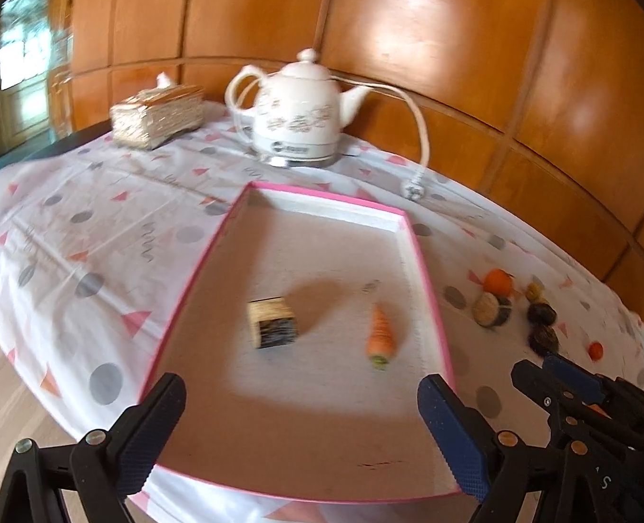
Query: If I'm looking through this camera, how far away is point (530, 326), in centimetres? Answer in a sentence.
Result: I'd estimate 29.3 centimeters.
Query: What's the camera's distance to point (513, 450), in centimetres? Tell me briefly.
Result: Around 5.6 centimeters.
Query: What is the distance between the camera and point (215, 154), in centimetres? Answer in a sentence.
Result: It's 44.6 centimeters away.
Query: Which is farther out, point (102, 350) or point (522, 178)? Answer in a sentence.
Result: The more distant is point (522, 178).
